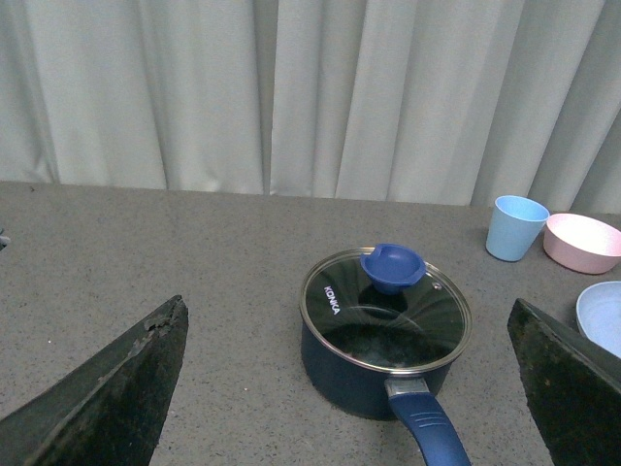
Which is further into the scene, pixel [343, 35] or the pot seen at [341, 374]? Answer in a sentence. Between pixel [343, 35] and the pot seen at [341, 374], the one lying at greater depth is pixel [343, 35].
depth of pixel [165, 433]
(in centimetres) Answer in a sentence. Seen from the camera, pixel [165, 433] lies at a depth of 34.6 centimetres.
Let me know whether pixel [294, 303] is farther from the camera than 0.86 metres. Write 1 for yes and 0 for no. 0
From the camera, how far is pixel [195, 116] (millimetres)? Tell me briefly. The distance from the camera to pixel [195, 116] is 662 millimetres.
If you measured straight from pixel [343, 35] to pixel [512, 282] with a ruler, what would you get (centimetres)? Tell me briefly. Pixel [343, 35] and pixel [512, 282] are 45.0 centimetres apart.
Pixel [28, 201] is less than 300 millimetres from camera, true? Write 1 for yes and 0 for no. 0
